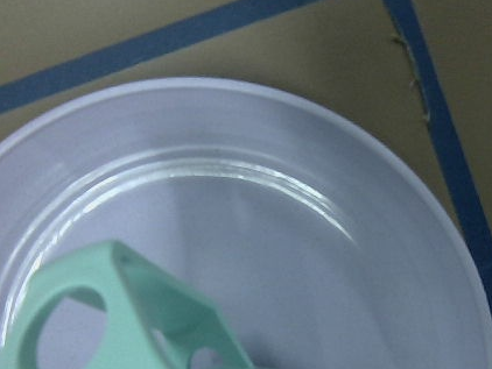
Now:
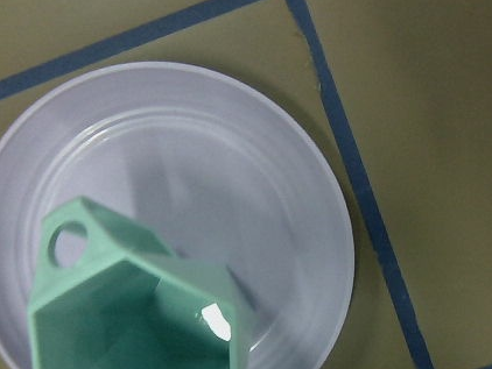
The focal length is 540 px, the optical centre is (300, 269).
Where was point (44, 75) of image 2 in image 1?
[28, 94]
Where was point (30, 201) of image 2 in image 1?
[2, 279]
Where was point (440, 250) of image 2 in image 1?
out of view
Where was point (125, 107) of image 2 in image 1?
[146, 143]
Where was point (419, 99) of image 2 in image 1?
out of view
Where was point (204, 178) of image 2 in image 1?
[259, 247]
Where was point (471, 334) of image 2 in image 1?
out of view
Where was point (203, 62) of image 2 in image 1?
[260, 79]
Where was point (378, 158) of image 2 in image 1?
out of view
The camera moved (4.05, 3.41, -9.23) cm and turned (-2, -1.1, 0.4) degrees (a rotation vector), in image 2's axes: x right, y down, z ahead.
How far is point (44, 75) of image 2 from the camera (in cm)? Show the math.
Same point in image 1: (28, 94)
Lens distortion: small
With the camera's turn undone = (28, 94) rotated by (2, 1.1, -0.4) degrees = (36, 77)
Disparity in x = 36 - 44 = -8 px, too small to triangulate
Depth by eye ≈ 29.6 cm
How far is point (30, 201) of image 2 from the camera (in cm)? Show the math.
Same point in image 1: (2, 279)
Lens distortion: small
With the camera's turn undone = (2, 279) rotated by (2, 1.1, -0.4) degrees = (15, 262)
Disparity in y = 262 - 201 = 61 px
Pixels from centre = 262 - 269 = -7 px
Depth = (focal length · move down - pixels from centre · move ahead) / disparity = (540 · 3.41 - (-7) · (-9.23)) / 61 = (1841.4 - 64.61) / 61 = 1776.79 / 61 = 29.1 cm
